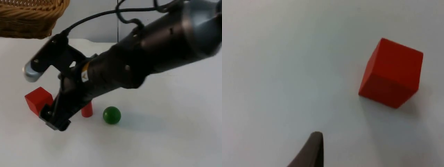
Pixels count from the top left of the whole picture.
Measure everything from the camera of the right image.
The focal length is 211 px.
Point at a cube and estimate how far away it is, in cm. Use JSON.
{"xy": [392, 73], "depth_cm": 19.8}
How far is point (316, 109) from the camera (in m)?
0.227
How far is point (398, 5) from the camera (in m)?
0.318
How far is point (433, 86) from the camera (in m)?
0.265
